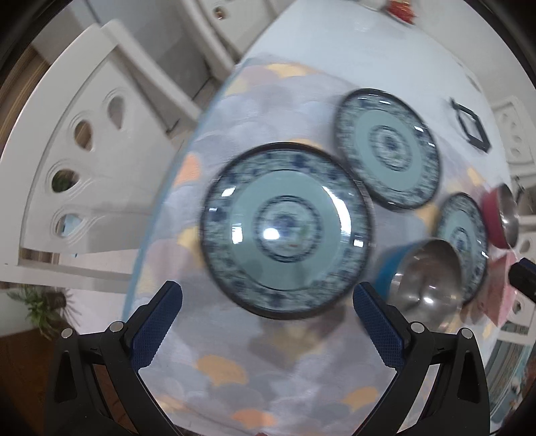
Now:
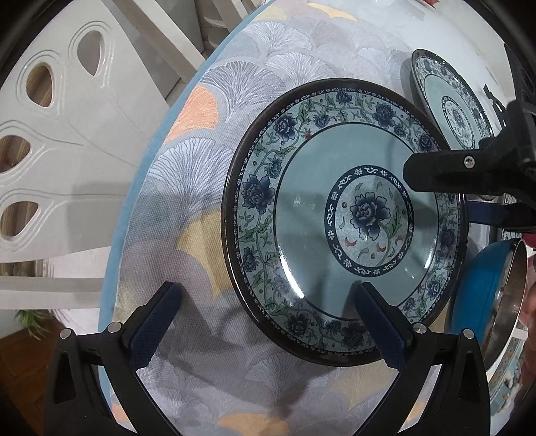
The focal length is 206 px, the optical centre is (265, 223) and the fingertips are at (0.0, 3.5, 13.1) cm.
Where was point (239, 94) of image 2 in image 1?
[211, 157]
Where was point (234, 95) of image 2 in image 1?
[208, 158]
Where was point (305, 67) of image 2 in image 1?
[254, 132]
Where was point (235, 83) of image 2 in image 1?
[209, 150]
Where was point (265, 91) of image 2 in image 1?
[226, 155]
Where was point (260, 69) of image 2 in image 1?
[224, 139]
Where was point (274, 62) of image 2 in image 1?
[234, 131]
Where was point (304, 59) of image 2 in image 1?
[254, 125]
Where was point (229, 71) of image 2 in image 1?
[206, 142]
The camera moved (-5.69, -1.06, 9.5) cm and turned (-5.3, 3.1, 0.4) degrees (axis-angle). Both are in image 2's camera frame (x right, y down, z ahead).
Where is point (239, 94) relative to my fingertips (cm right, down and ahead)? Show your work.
Same point in image 1: (211, 157)
Lens distortion: large, but it mostly cancels out here
With the camera's turn undone = (211, 157) rotated by (5.3, -3.1, -0.4) degrees = (196, 134)
Shift in x = 196 − 239 = -43 px
Pixels from centre = 196 − 265 = -69 px
Depth = (focal length × move right − pixels from centre × move ahead) / shift = (206 × (-5.69) − (-69) × 9.5) / (-43) = (-1172.14 − (-655.5)) / (-43) = -516.64 / (-43) = 12.0 cm
Right of the camera ≈ -1.8 cm
Down from the camera ≈ -8.9 cm
From the fingertips = (right, down, depth) − fingertips = (-1.8, -8.9, 12.0) − (0.0, 3.5, 13.1) = (-1.8, -12.4, -1.1) cm
Is that point where the fingertips would close? no
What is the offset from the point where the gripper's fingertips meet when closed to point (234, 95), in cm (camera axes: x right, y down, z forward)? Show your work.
Same point in image 1: (208, 158)
Lens distortion: large, but it mostly cancels out here
With the camera's turn undone = (208, 158) rotated by (5.3, -3.1, -0.4) degrees = (193, 135)
Shift in x = 193 − 234 = -41 px
Pixels from centre = 193 − 265 = -72 px
Depth = (focal length × move right − pixels from centre × move ahead) / shift = (206 × (-5.69) − (-72) × 9.5) / (-41) = (-1172.14 − (-684)) / (-41) = -488.14 / (-41) = 11.9 cm
Right of the camera ≈ -2.1 cm
Down from the camera ≈ -8.7 cm
From the fingertips = (right, down, depth) − fingertips = (-2.1, -8.7, 11.9) − (0.0, 3.5, 13.1) = (-2.1, -12.2, -1.2) cm
Is that point where the fingertips would close? no
